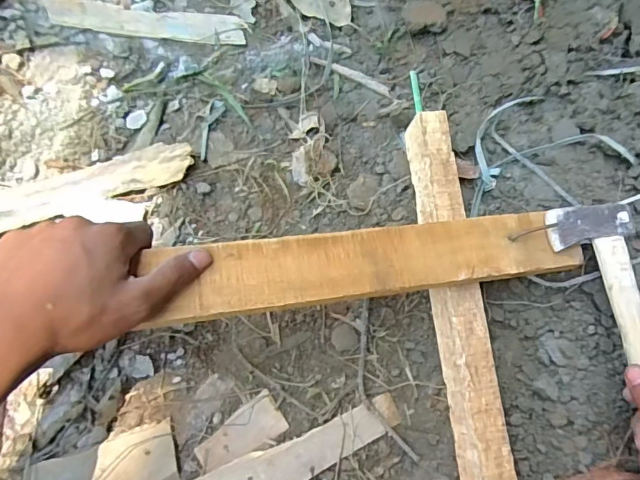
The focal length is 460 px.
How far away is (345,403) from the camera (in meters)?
0.450

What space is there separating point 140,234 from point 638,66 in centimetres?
56.3

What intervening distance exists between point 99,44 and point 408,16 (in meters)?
0.364

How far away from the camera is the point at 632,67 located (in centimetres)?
49.8

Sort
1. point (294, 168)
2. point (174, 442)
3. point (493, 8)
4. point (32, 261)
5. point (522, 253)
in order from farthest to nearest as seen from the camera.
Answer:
1. point (493, 8)
2. point (294, 168)
3. point (174, 442)
4. point (522, 253)
5. point (32, 261)

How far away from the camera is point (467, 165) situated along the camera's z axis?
47.9 centimetres

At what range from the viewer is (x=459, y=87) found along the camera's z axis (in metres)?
0.525

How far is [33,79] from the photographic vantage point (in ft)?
1.796

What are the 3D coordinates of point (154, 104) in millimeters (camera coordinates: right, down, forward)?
(-182, -153, 545)

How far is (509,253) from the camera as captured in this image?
0.398 meters

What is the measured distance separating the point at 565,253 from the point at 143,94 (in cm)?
48.5

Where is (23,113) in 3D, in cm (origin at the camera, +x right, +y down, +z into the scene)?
(-31.3, -13.6, 53.6)

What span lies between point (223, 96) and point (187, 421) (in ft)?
1.156

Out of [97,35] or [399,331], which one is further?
[97,35]

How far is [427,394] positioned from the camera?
1.439ft

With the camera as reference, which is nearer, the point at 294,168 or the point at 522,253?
the point at 522,253

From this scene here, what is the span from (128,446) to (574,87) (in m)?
0.597

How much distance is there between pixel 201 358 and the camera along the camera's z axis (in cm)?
47.0

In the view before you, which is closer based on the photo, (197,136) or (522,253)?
(522,253)

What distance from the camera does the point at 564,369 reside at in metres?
0.415

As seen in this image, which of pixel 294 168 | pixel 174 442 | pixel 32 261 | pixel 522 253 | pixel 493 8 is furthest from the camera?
pixel 493 8

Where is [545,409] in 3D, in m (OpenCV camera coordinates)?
(0.218, 0.162, 0.412)

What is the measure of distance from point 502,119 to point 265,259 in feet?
1.076
